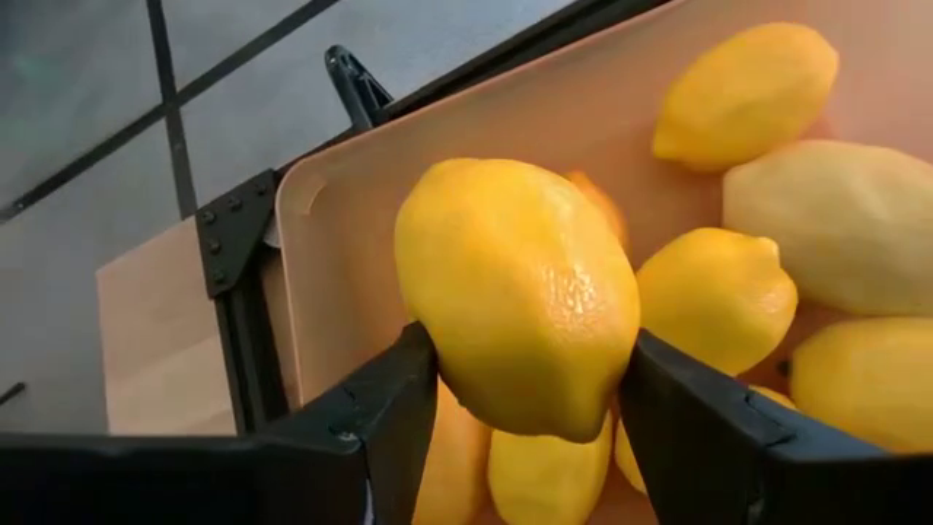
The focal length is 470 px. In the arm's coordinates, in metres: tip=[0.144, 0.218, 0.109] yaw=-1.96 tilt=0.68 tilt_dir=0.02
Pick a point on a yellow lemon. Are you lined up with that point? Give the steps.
Yellow lemon: pixel (717, 290)
Spot straight below the gripper: (514, 349)
Offset right in the picture ≈ 0.055 m
Offset up in the picture ≈ 0.024 m
Picture right, in the arm's axes = (cos(yaw), sin(yaw)) = (cos(-1.96), sin(-1.96)) = (-0.379, -0.925)
Picture up, in the arm's axes = (-sin(yaw), cos(yaw)) = (0.925, -0.379)
Move = offset right × picture right + offset up × picture up = 0.055 × (-0.379, -0.925) + 0.024 × (0.925, -0.379) = (0.001, -0.060) m
New position = tip + move = (0.144, 0.218) + (0.001, -0.060) = (0.145, 0.158) m
Distance to move = √(0.001² + (-0.060)²) = 0.060 m
Lined up (within 0.02 m)? 0.060 ≥ 0.02, so no
